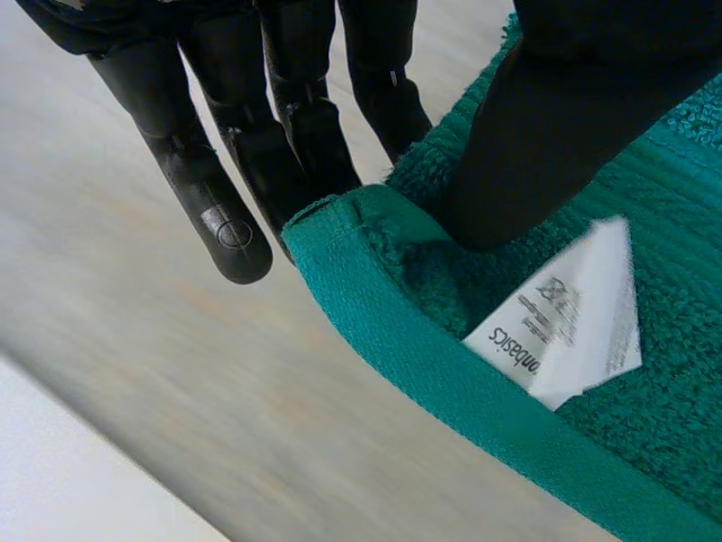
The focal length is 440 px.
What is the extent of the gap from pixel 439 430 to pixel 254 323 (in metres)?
0.267

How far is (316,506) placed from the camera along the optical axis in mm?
544

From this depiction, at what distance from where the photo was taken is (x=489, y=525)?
51.7 centimetres

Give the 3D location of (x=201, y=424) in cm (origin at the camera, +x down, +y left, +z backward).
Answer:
(19.3, 20.8, -57.1)

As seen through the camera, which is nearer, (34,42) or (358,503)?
(358,503)

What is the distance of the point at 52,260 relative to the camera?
0.616 m

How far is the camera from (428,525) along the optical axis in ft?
1.725

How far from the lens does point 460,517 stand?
1.711 feet

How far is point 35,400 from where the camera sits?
1.917ft

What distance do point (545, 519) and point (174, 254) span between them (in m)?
0.567

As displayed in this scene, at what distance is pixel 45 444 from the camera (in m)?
0.574

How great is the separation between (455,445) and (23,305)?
615mm

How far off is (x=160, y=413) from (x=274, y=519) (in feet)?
0.659

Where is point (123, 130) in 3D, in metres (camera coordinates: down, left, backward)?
(-0.204, 0.337, -0.621)

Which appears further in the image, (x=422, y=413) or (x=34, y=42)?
(x=34, y=42)

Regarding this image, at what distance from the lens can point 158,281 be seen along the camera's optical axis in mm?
595

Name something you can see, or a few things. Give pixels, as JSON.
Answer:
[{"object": "white label", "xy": [571, 315]}]
